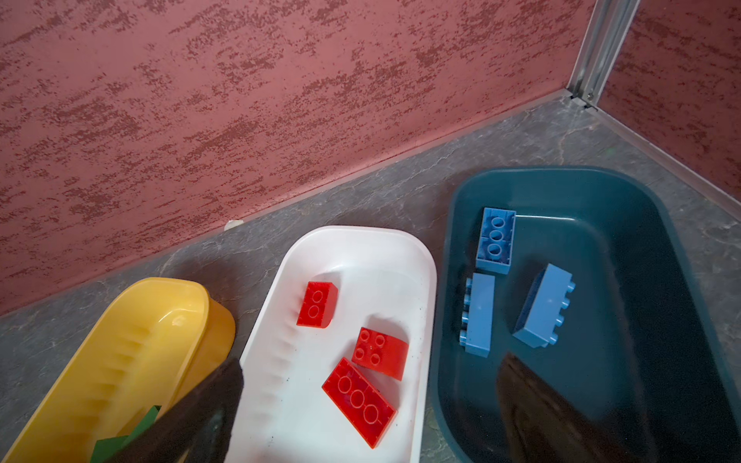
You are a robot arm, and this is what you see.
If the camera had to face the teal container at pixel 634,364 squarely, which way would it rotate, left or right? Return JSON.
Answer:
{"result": "right"}
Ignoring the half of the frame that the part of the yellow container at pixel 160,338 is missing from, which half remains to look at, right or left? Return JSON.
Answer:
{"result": "left"}
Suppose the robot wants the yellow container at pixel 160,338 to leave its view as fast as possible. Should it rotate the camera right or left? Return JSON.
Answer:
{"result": "right"}
